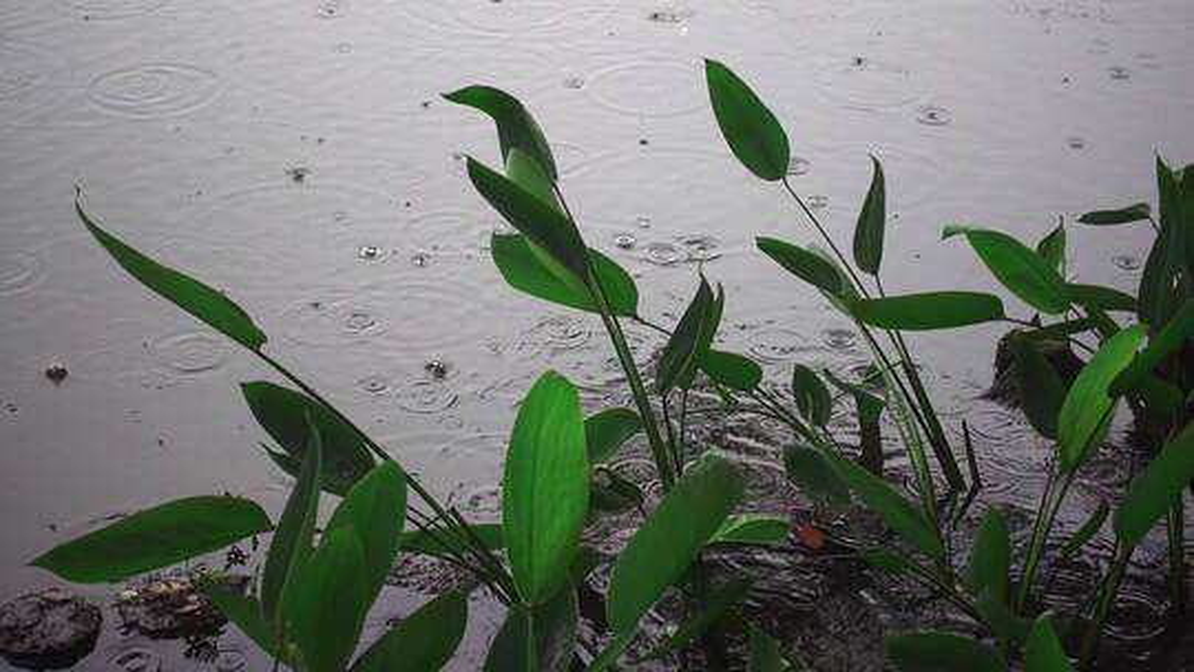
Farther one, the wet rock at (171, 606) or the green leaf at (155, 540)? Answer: the wet rock
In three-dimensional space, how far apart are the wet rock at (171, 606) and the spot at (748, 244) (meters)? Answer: about 1.234 m
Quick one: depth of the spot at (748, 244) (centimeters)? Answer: about 349.2 cm
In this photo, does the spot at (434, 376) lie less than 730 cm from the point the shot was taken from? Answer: yes
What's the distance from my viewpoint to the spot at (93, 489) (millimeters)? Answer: about 2855 mm
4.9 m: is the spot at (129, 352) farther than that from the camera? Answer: no
